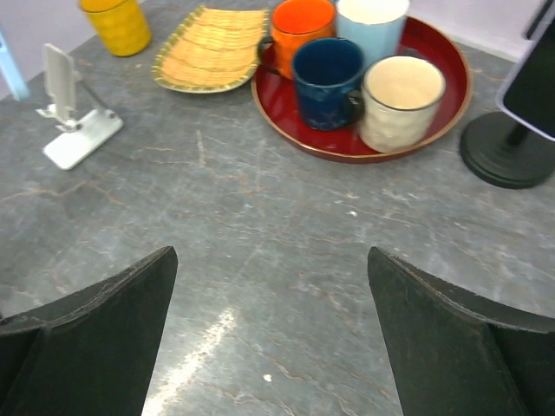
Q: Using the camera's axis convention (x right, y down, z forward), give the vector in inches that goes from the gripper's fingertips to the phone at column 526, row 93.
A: (9.2, -5.0, 6.3)
